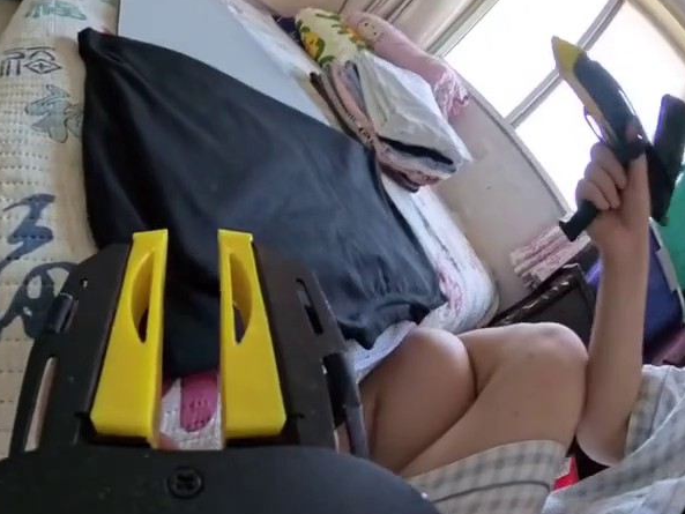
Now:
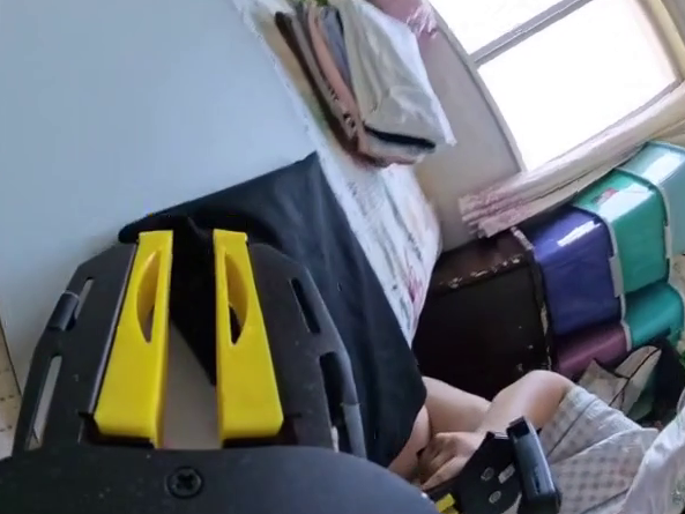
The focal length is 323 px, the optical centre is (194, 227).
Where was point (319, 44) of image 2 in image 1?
[341, 87]
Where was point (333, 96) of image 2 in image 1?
[351, 118]
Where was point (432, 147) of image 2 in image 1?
[450, 164]
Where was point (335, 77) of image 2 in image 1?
[353, 107]
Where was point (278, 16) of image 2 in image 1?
[312, 75]
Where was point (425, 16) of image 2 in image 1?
[453, 83]
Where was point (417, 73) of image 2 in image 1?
[424, 99]
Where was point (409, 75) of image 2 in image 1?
[414, 100]
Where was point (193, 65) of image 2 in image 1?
[232, 62]
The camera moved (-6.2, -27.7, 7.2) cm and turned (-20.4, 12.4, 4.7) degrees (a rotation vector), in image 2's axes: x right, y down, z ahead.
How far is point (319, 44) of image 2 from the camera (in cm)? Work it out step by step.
Same point in image 1: (341, 87)
Lens distortion: too large to triangulate
Depth by eye: about 57.8 cm
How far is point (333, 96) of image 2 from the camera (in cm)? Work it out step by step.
Same point in image 1: (351, 118)
Lens distortion: too large to triangulate
Depth by eye: about 55.5 cm
